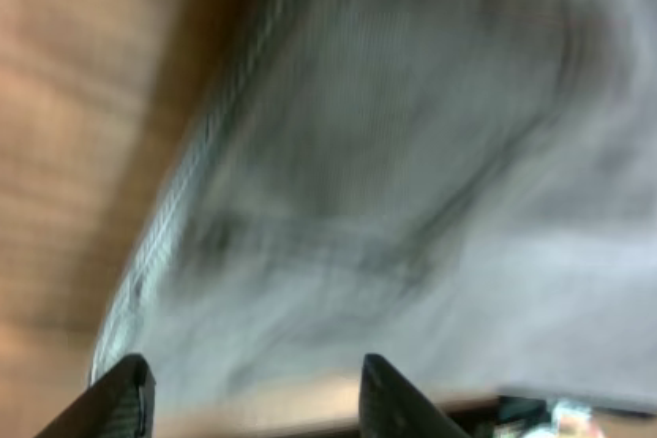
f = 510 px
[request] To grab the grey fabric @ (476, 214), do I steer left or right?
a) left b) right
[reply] b
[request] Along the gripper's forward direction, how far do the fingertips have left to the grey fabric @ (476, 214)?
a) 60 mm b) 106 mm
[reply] a
